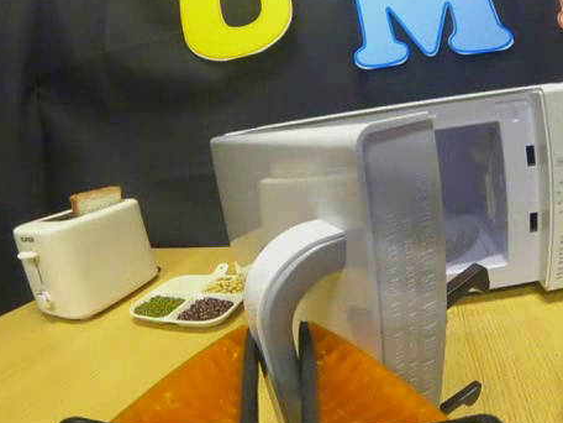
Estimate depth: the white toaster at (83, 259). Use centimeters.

52 cm

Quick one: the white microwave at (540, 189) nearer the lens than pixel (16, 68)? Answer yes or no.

Yes

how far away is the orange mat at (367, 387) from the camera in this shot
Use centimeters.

10 cm

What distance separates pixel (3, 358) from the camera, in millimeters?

407 mm

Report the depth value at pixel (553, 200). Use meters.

0.31 m

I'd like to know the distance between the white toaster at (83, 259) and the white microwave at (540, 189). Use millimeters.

562 mm

